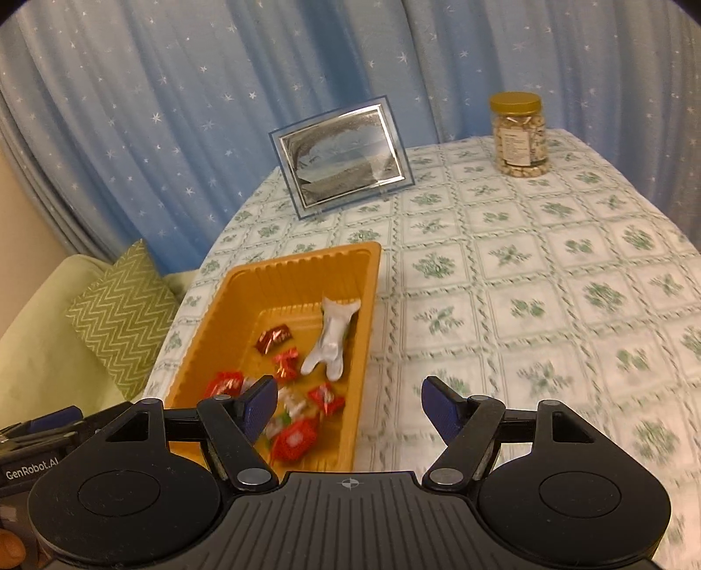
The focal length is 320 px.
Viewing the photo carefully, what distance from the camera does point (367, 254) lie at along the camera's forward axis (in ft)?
1.216

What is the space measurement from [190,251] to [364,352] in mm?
1089

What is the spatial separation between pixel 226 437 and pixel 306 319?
1.130 feet

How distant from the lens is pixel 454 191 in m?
0.514

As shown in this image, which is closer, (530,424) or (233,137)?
(530,424)

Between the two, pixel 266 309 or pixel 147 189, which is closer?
pixel 266 309

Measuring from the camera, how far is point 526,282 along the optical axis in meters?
0.339

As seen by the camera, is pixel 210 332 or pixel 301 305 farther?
pixel 301 305

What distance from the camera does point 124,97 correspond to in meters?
0.652

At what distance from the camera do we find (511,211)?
1.411 ft

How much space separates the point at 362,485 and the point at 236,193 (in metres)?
0.997

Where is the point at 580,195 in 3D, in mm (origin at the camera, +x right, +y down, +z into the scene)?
(367, -172, 406)

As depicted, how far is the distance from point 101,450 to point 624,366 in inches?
14.41

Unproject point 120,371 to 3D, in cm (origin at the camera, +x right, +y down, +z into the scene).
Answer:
(-74.7, 22.0, 86.5)

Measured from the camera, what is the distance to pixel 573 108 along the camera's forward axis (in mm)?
606

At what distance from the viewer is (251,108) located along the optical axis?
2.319 ft

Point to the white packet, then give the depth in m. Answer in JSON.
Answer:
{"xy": [331, 340], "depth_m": 0.344}

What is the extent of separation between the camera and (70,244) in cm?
104.4

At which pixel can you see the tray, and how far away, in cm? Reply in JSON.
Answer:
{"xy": [306, 258], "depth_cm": 39.5}
